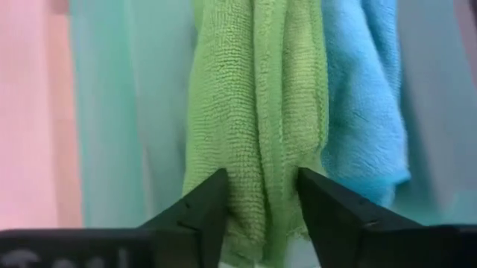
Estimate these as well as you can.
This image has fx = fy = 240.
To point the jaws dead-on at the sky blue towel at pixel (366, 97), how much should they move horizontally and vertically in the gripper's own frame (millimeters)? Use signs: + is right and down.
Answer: 51, -32
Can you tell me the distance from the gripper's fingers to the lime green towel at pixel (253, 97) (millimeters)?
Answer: 36
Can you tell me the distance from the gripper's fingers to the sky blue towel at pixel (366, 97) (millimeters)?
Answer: 64
